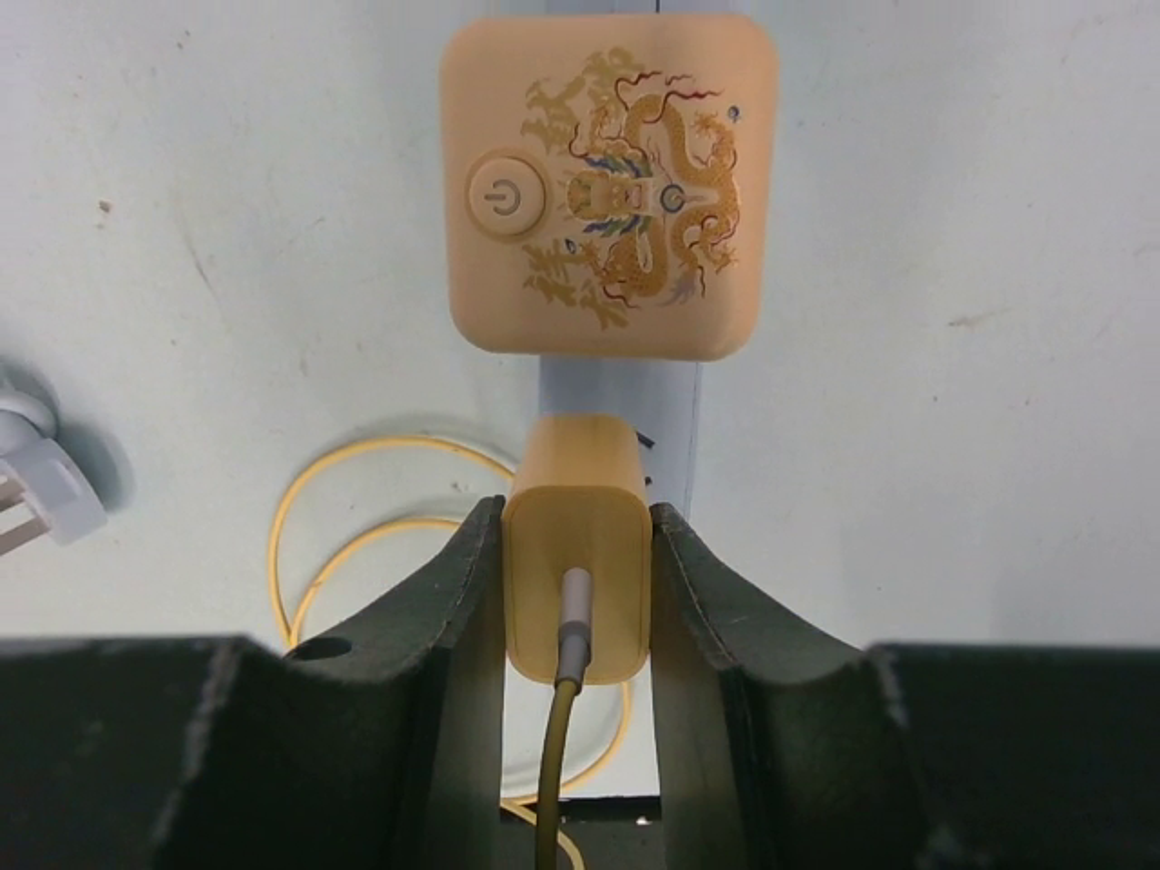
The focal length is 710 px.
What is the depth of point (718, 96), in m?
0.112
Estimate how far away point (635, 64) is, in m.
0.112
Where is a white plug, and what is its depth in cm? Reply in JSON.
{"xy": [37, 475], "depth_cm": 23.7}
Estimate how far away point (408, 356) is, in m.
0.227
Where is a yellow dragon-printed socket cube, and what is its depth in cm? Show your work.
Pixel: (609, 187)
Endpoints: (444, 187), (767, 187)
Apparent span = 767 − 444 = 323 px
Physical span ≈ 5.5 cm
Depth = focal length × physical span / apparent span = 710 × 5.5 / 323 = 12.1 cm
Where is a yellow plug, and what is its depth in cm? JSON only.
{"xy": [575, 562], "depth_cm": 12.9}
